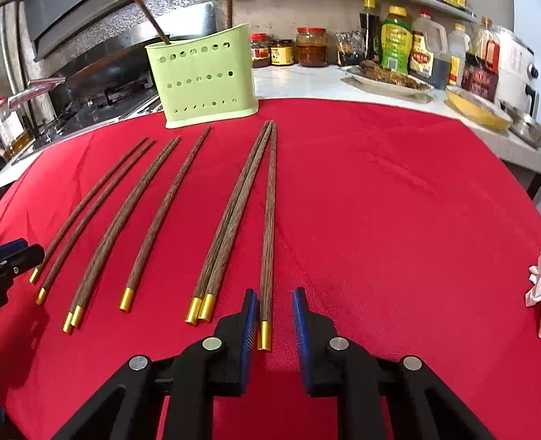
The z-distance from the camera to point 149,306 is 5 inches.
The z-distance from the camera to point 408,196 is 7 inches.
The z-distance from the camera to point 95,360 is 4 inches.
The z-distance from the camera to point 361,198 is 7 inches.
